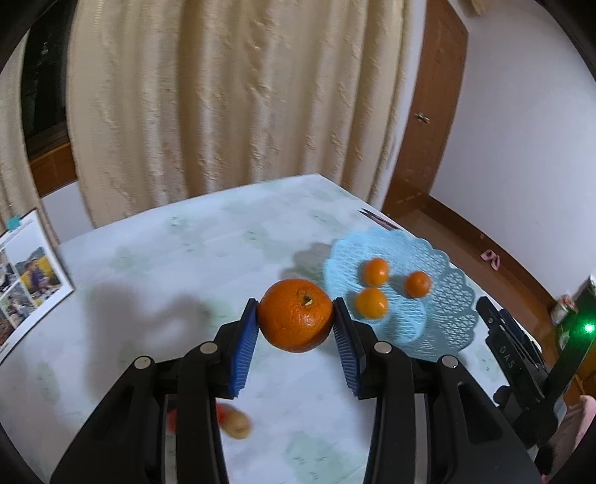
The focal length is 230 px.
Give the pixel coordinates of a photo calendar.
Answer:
(26, 283)

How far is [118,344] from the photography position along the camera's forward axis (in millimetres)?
190

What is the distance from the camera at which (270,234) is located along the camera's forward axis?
375 millimetres

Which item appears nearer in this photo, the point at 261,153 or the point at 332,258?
the point at 332,258

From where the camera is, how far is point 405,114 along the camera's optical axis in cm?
112.3

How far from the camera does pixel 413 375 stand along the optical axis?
0.065m

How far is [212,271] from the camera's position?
300 mm

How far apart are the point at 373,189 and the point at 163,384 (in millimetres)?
1109

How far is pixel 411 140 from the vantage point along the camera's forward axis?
1336mm

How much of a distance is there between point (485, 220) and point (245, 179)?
227.5cm

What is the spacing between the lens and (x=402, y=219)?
1.981m

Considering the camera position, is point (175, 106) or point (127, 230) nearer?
point (127, 230)

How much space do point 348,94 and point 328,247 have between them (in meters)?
0.637

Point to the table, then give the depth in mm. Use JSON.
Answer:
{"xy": [179, 261], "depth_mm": 304}

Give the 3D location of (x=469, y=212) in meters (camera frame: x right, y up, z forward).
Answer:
(1.760, 0.341, 1.821)

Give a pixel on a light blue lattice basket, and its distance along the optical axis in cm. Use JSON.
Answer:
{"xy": [443, 317], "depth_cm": 25.5}

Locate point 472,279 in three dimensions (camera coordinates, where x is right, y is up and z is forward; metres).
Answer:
(1.461, -0.279, 1.467)

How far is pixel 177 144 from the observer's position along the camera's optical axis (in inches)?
21.38

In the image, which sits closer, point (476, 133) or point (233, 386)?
point (233, 386)

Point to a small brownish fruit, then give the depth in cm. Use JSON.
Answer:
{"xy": [237, 423], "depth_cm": 14.4}

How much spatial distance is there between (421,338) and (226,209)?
38.7 centimetres
